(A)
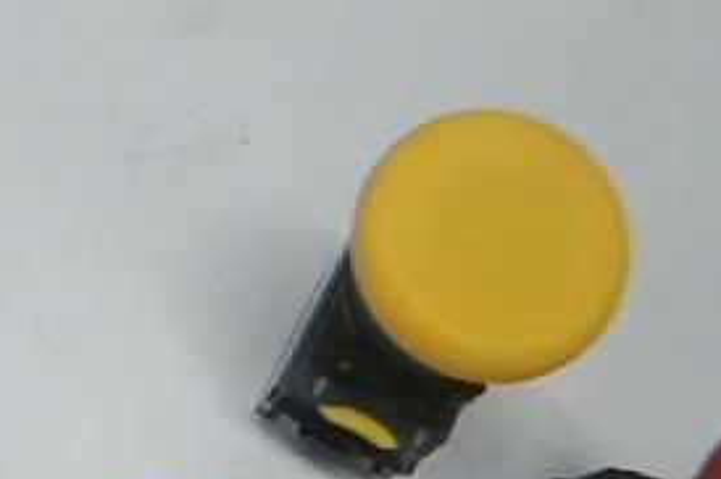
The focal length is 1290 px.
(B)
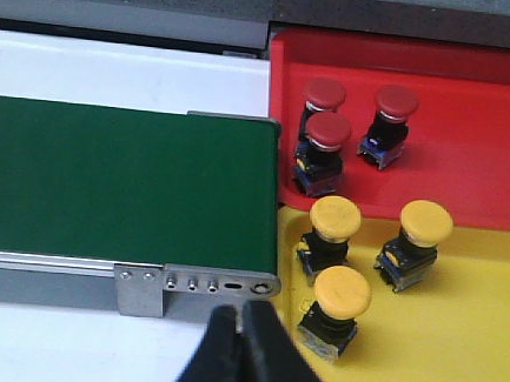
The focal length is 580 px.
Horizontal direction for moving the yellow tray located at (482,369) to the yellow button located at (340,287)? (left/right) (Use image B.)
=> left
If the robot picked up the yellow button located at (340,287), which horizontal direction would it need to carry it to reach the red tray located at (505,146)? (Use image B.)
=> right
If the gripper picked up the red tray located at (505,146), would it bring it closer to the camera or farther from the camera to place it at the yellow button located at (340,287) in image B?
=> closer
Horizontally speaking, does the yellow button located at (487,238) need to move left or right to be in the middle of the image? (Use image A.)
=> left
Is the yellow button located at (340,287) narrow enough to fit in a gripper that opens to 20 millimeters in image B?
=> no
